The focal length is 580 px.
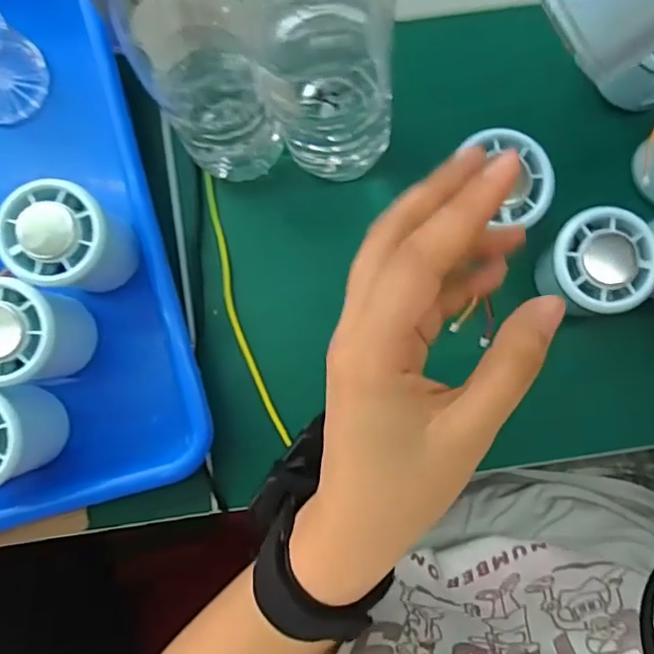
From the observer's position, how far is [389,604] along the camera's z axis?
307 millimetres

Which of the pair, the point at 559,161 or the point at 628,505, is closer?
the point at 559,161

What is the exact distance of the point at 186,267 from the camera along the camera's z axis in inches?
14.95

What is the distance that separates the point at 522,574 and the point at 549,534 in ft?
0.30

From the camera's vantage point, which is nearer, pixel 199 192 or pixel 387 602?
pixel 387 602

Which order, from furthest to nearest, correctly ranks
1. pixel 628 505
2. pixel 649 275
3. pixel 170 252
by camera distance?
pixel 628 505, pixel 170 252, pixel 649 275

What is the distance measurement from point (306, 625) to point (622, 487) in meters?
0.37

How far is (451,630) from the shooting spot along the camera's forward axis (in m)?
0.29

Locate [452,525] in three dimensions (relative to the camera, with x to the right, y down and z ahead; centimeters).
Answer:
(9.6, 15.1, 42.6)

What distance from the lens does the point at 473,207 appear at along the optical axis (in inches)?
6.96

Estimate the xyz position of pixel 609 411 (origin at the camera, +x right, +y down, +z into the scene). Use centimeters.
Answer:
(19.9, 5.9, 38.3)

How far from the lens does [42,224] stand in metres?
0.32

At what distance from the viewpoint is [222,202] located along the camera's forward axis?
1.239 feet

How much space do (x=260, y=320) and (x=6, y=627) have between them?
1.501 feet

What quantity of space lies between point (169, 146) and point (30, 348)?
0.15 m

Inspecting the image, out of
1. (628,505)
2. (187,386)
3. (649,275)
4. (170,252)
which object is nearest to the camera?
(649,275)

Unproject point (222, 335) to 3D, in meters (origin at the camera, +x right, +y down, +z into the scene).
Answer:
(-0.065, 0.006, 0.378)

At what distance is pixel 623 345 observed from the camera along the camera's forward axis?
0.38 meters

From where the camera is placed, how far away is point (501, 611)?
31.0cm

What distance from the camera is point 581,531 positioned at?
0.41m

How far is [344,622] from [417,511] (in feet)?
0.21

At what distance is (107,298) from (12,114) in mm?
128

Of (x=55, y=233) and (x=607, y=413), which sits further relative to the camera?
(x=607, y=413)
